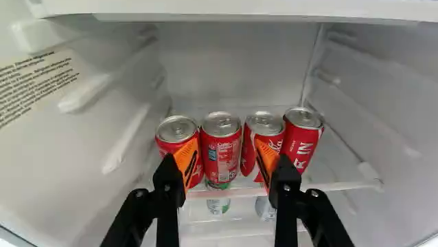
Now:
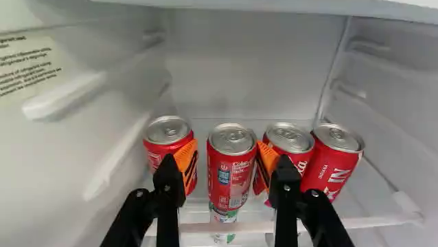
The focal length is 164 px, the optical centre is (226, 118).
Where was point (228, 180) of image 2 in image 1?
[215, 157]
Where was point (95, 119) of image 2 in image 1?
[107, 111]
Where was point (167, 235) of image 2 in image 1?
on the gripper
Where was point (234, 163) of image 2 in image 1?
[219, 141]
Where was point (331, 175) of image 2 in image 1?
[299, 148]
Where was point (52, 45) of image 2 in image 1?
[72, 55]
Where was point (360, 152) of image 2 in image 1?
[319, 128]
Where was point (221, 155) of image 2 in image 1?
[209, 135]
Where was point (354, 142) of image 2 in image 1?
[317, 121]
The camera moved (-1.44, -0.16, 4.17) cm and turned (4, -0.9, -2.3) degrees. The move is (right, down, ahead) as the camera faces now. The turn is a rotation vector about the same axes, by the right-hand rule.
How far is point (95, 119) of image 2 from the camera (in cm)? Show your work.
Same point in image 1: (107, 111)
Lens distortion: small
Corrected for the turn = (107, 111) rotated by (-4, 0.9, 2.3) degrees = (111, 118)
Disparity in x = 111 - 95 = 16 px
Pixels from centre = 111 - 226 = -115 px
Depth = (focal length * move right - pixels from centre * move ahead) / disparity = (164 * (-1.44) - (-115) * 4.17) / 16 = (-236.16 - (-479.55)) / 16 = 243.39 / 16 = 15.2 cm
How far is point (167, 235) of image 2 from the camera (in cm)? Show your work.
Same point in image 1: it moves with the camera, so can't triangulate
Depth by eye ≈ 9.2 cm
